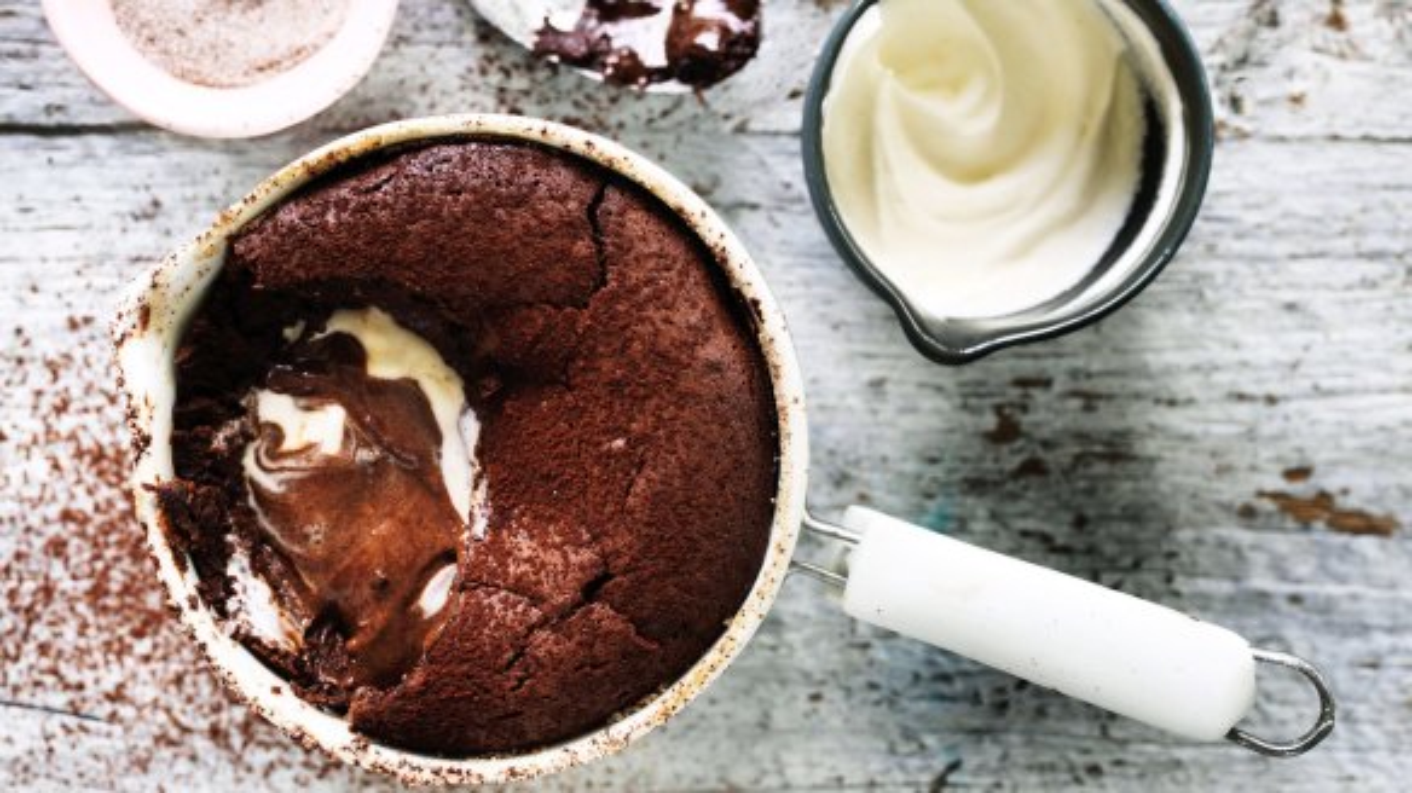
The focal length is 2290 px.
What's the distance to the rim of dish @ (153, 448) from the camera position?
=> 509mm
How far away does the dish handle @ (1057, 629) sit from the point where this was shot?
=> 505mm
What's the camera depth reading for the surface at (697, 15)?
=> 568mm
